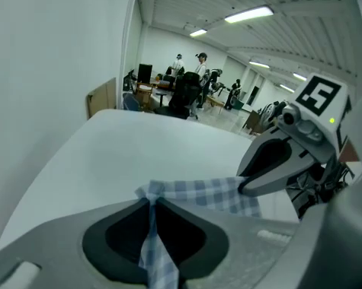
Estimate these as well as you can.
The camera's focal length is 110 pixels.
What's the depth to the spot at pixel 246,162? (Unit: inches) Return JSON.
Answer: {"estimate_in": 6.5}
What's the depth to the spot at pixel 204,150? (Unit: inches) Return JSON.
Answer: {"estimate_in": 11.8}
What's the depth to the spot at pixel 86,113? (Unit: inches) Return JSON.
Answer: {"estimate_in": 18.5}
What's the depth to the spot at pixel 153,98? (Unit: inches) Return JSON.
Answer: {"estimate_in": 85.2}
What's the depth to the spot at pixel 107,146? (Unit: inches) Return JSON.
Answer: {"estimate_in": 8.1}
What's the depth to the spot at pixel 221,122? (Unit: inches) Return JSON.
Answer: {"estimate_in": 145.4}
